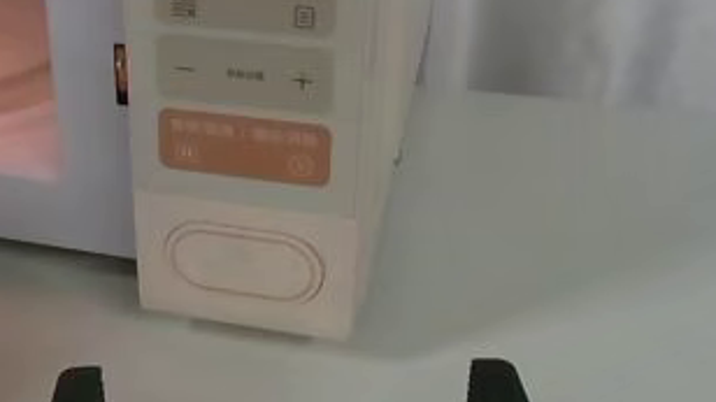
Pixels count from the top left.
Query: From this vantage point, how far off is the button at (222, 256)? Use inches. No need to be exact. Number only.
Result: 13
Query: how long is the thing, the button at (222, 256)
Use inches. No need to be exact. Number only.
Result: 2
